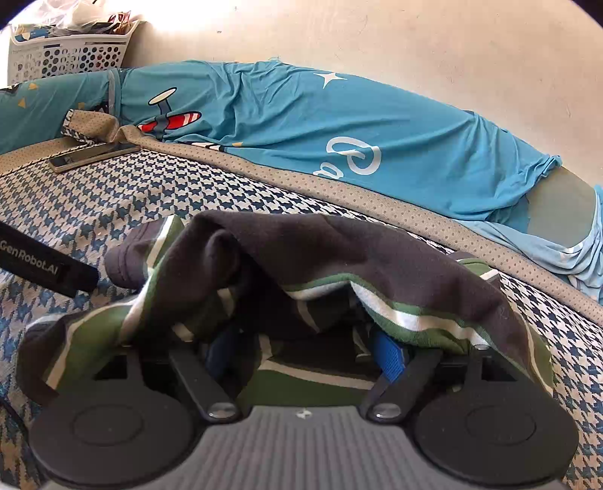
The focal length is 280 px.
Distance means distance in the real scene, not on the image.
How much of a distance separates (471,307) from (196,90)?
0.511 metres

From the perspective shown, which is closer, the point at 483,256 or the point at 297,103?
the point at 483,256

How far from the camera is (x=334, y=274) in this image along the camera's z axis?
93 millimetres

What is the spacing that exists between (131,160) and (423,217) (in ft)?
1.361

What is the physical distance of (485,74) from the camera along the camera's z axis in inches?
11.50

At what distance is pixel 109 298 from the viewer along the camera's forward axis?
14.1cm

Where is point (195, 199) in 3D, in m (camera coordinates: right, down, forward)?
(-0.116, -0.066, 0.277)

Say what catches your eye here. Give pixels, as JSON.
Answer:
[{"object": "black labelled casing", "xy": [45, 268]}]

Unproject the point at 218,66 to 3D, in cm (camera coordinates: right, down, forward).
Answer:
(-14.8, -33.9, 38.3)

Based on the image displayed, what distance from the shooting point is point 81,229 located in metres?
0.187

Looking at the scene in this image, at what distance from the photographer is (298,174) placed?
0.350 meters

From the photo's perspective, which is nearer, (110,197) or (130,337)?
(130,337)

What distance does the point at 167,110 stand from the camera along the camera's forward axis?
1.395 ft

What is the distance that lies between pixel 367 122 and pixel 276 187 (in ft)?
0.487

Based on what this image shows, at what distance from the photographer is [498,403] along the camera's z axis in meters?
0.049

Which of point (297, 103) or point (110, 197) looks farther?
point (297, 103)

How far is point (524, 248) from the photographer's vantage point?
10.58 inches

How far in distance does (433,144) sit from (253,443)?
36.0 centimetres
